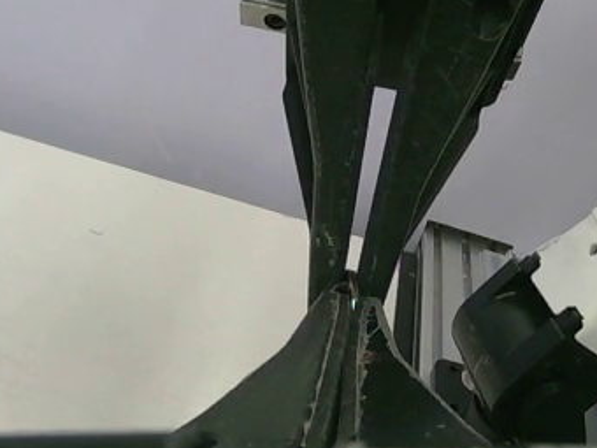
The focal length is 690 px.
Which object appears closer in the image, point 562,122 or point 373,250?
point 373,250

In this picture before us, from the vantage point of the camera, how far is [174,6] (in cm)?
63.1

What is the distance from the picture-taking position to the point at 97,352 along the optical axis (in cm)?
46.8

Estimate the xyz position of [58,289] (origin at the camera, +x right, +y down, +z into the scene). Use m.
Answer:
(-0.168, 0.046, 0.509)

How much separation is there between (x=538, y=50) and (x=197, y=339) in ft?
1.238

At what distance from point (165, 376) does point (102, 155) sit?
0.326m

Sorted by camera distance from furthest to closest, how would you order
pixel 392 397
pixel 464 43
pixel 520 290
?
pixel 520 290
pixel 464 43
pixel 392 397

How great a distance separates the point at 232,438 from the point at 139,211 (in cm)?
55.1

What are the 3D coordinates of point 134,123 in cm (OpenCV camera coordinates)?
(-15.8, -9.8, 69.6)

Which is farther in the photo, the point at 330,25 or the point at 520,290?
the point at 520,290

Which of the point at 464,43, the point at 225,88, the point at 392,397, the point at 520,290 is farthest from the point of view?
the point at 225,88

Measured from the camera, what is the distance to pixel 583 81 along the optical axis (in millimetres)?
594

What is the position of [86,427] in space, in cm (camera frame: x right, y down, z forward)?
(-12.3, 11.9, 41.7)

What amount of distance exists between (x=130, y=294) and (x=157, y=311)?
0.085ft

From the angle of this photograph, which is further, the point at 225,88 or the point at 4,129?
the point at 4,129

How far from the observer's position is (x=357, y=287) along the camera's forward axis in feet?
0.499

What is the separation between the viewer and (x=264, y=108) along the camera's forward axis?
0.664 meters

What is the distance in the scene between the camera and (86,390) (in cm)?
43.9

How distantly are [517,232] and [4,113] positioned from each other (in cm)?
52.5

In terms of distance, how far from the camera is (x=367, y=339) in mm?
112

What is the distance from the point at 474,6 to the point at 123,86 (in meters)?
0.588

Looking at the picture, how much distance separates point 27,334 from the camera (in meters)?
0.468

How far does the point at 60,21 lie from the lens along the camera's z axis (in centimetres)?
65.7
